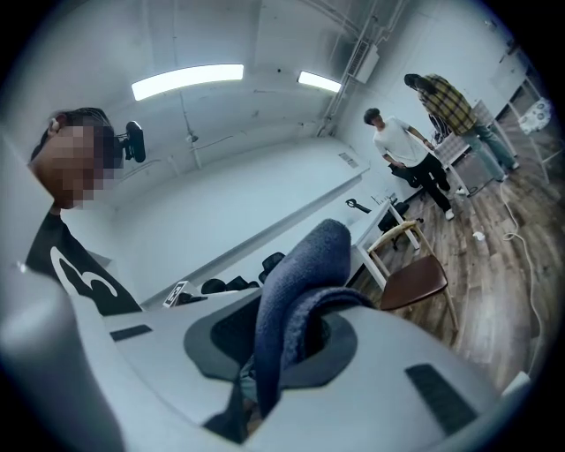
* **distance the point at column 163, row 157 to the point at column 165, row 238 (m):** 1.2
* **the point at column 282, row 177 distance from viewpoint (m):** 2.3
* **lens-to-point at column 165, row 238 distance (m):** 1.5
* **the point at column 282, row 177 ↔ the point at column 207, row 193 distance (m):** 1.3
* **closer to viewer the point at column 243, row 156 vs the point at column 163, row 157:** point at column 163, row 157
* **the point at column 197, row 113 depth (from camera) (m):** 1.4
